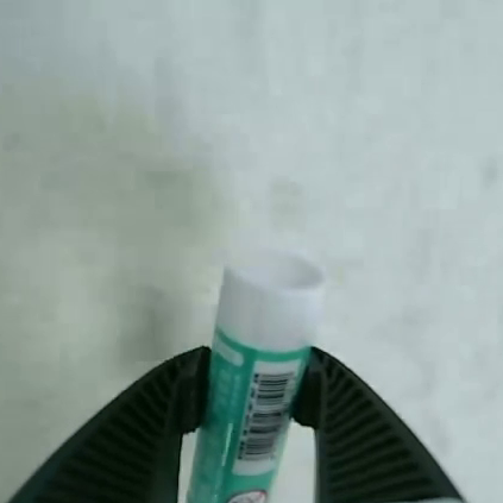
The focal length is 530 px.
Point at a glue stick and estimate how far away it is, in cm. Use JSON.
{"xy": [271, 291], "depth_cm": 11.5}
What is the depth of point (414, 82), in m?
0.155
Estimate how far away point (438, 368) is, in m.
0.187
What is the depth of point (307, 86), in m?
0.157
